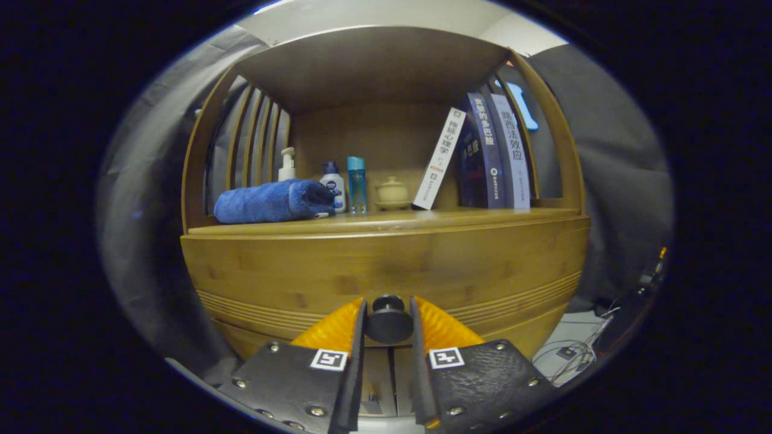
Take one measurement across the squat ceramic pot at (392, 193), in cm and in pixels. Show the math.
Actual size ≈ 6.6 cm
Opposite edges: (376, 193), (408, 193)
Apparent size = 408 - 376 = 32 px
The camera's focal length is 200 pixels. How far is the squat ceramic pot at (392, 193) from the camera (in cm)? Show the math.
Depth = focal length · actual size / apparent size = 200 · 6.6 / 32 = 41.2 cm
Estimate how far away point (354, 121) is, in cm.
48.7
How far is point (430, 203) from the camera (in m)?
0.35
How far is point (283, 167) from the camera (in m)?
0.40
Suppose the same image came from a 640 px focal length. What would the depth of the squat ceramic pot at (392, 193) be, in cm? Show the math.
Depth = focal length · actual size / apparent size = 640 · 6.6 / 32 = 132.0 cm
